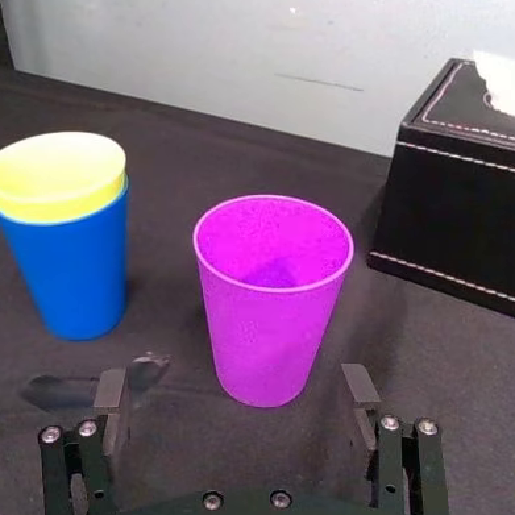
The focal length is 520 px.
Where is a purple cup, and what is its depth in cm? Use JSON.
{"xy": [274, 297], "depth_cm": 18.4}
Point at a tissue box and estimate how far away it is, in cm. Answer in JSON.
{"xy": [498, 217], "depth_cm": 25.9}
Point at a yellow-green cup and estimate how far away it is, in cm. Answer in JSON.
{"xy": [53, 175], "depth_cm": 25.9}
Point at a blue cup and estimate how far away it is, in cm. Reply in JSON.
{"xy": [70, 270], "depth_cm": 23.5}
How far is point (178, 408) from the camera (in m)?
0.24
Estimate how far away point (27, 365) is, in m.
0.26
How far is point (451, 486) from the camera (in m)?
0.21
